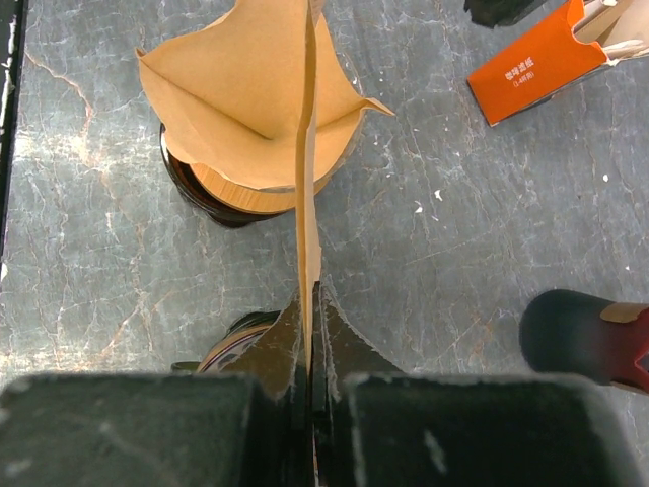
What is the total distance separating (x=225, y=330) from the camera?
1.144 feet

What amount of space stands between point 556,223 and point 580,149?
0.09 meters

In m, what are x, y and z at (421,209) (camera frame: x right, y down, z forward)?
(0.089, -0.031, 0.405)

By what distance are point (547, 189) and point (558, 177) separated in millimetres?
20

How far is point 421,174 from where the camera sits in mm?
408

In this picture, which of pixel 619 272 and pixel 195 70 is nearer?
pixel 195 70

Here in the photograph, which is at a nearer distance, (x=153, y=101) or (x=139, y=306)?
(x=153, y=101)

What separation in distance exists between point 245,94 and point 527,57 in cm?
24.6

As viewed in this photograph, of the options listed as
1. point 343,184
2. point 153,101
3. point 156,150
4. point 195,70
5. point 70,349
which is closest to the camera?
point 153,101

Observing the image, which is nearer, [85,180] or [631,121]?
[85,180]

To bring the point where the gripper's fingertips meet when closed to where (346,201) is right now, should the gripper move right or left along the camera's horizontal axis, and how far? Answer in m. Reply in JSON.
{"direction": "right", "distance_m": 0.023}

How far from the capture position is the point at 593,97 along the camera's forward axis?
0.47m

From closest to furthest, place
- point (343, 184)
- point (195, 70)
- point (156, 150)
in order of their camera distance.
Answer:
point (195, 70) < point (156, 150) < point (343, 184)

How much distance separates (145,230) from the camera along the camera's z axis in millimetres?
339

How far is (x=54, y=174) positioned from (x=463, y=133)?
14.03 inches

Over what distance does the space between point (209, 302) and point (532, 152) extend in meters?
0.35

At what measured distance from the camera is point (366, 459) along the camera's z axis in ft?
0.10

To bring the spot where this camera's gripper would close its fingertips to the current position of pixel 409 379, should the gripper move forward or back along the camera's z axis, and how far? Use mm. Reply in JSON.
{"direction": "back", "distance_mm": 115}

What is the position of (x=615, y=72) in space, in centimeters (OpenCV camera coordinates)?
(32.0, -18.8, 48.5)

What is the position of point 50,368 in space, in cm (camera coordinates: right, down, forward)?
(-20.0, 9.1, 31.3)

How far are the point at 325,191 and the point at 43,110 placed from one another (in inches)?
8.94

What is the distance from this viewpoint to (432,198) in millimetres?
410

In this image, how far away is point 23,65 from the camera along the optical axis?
325 mm

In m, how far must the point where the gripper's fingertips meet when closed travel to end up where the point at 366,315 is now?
0.24

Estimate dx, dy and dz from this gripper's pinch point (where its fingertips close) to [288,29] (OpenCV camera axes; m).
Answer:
(-0.013, -0.120, 0.060)

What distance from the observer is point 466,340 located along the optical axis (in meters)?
0.41

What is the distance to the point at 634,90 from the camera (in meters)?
0.49
